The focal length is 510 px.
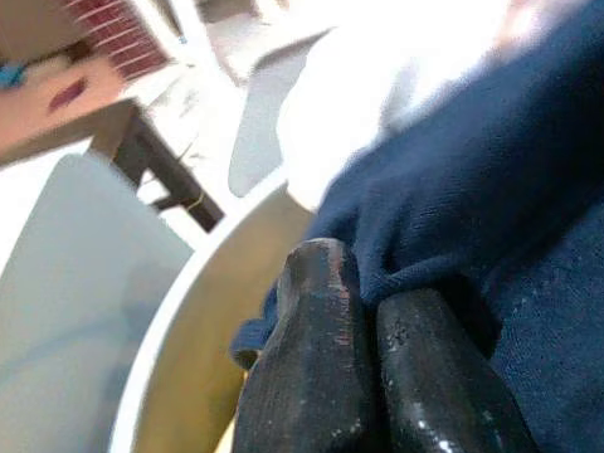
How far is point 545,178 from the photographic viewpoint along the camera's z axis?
0.279 ft

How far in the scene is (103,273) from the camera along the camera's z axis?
0.967ft

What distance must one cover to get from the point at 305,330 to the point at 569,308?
0.04 metres

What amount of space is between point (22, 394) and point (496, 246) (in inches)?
8.87

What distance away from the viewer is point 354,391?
5.9 cm

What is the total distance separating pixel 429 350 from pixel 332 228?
0.155ft

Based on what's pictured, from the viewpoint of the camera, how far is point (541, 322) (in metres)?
0.08

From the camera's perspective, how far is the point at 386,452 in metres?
0.06

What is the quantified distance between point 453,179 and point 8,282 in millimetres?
232

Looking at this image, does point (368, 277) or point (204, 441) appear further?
point (204, 441)

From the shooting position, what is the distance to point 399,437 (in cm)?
5.9

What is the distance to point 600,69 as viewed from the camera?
0.08 m

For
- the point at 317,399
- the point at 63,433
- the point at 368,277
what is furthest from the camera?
the point at 63,433

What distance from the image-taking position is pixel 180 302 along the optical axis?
0.25m

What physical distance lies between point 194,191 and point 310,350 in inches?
32.38

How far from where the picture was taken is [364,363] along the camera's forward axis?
65mm

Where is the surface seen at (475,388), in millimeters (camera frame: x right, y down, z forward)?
(21, 20, 60)

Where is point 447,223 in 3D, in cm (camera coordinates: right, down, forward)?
(2.4, 0.0, 8.3)

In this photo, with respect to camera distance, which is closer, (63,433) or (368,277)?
(368,277)

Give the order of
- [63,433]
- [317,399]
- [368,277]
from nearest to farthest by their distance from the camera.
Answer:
1. [317,399]
2. [368,277]
3. [63,433]

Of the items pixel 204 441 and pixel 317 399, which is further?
pixel 204 441

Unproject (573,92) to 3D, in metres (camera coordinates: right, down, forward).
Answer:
(0.045, -0.022, 0.082)

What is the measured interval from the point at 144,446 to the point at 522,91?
0.683 feet
